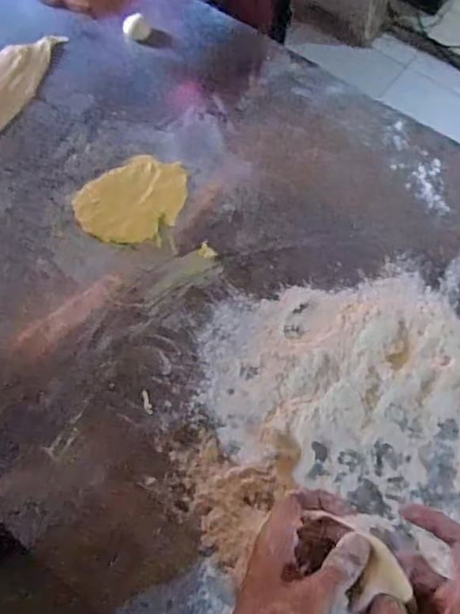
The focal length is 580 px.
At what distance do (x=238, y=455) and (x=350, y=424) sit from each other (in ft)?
0.366

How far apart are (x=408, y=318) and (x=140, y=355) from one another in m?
0.273

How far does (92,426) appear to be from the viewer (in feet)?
1.841

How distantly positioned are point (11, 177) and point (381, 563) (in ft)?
1.789

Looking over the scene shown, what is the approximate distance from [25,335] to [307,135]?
396 millimetres

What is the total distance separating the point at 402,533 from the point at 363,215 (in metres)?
0.335

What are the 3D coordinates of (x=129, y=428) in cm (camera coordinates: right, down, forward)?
(-9.7, 11.6, 55.9)

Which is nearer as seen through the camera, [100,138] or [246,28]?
[100,138]

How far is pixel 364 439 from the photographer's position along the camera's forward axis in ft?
1.831

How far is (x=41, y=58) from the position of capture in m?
0.733

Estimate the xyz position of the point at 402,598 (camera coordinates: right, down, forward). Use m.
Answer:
(0.114, 0.193, 0.389)

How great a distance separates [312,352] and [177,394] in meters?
0.139

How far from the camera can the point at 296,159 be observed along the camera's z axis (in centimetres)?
68.4

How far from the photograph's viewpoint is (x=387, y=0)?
6.325ft

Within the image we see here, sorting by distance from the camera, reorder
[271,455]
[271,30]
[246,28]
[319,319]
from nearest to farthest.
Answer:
[271,455] → [319,319] → [246,28] → [271,30]

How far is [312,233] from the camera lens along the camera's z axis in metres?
0.652

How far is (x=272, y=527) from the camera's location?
41.4 centimetres

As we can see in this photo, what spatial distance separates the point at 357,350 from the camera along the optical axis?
57.9 cm

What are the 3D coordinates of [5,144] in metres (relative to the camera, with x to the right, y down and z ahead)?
(-0.267, -0.194, 0.689)

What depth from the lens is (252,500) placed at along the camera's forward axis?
0.533 m

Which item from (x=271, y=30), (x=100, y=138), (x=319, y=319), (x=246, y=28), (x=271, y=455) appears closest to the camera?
(x=271, y=455)

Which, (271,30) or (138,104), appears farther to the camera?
(271,30)

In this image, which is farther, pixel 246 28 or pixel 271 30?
pixel 271 30
